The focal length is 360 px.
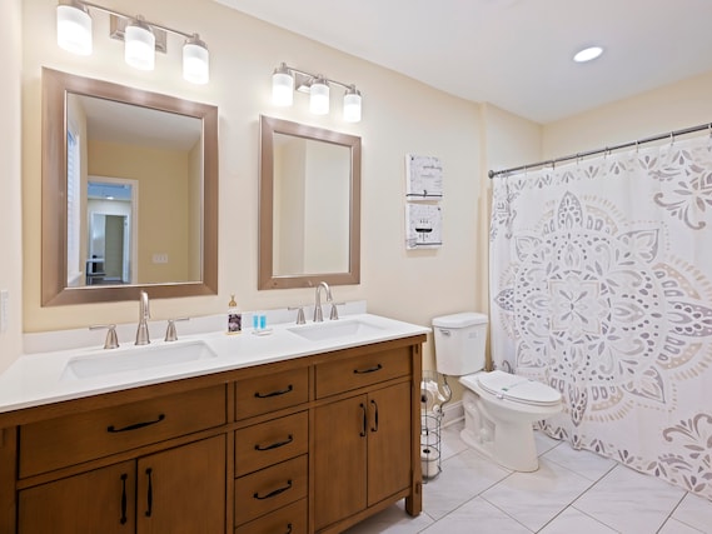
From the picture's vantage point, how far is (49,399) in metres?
0.93

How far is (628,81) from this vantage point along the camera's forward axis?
246 centimetres

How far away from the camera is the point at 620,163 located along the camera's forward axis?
6.85 feet

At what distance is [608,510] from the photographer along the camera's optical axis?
69.1 inches

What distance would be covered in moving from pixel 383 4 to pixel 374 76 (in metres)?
0.53

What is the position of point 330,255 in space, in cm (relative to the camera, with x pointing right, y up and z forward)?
(-15, 7, 210)

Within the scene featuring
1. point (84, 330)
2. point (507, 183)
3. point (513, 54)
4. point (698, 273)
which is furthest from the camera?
point (507, 183)

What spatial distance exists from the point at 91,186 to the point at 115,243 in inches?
9.4

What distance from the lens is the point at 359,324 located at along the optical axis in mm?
2008

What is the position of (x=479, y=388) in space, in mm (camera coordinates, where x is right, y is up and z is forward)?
(774, -758, 2250)

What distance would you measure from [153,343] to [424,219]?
1.76 meters

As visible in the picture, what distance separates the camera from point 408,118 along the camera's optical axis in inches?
95.2

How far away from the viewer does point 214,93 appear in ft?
5.63

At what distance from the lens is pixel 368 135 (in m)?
2.23

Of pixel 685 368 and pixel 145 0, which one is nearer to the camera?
pixel 145 0

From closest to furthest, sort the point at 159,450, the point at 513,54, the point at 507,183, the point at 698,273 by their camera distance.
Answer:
1. the point at 159,450
2. the point at 698,273
3. the point at 513,54
4. the point at 507,183

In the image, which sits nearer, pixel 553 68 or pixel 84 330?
pixel 84 330

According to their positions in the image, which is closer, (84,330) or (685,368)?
(84,330)

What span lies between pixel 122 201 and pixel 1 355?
0.70 meters

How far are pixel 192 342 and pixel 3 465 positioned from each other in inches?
26.4

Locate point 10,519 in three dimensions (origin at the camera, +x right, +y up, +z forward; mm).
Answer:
(-864, -632, 906)

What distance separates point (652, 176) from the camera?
196cm

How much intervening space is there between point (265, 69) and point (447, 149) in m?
1.38
